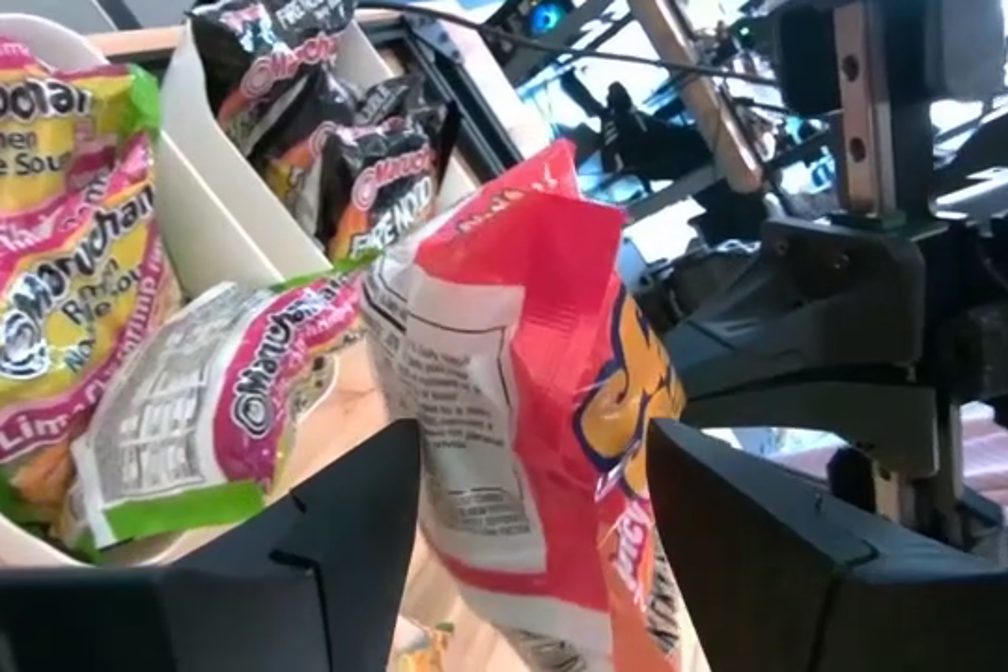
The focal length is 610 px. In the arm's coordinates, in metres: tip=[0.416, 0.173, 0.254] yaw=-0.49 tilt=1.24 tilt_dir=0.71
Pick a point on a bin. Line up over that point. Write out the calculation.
Bin: at (322, 112)
Going straight down, the gripper lands at: (532, 447)
Offset right in the picture: about -0.019 m
Offset up in the picture: about 0.246 m
Picture right, in the arm's axes = (cos(yaw), sin(yaw)) = (cos(-0.49), sin(-0.49)) = (0.882, -0.471)
Picture up, in the arm's axes = (-sin(yaw), cos(yaw)) = (0.471, 0.882)
Move = offset right * picture right + offset up * picture up = -0.019 * (0.882, -0.471) + 0.246 * (0.471, 0.882) = (0.099, 0.226) m
Target = tip + move = (0.416, 0.173) + (0.099, 0.226) = (0.515, 0.399) m
Distance to move = sqrt(0.099^2 + 0.226^2) = 0.247 m
Lined up already (within 0.02 m)? 0.247 >= 0.02, so no
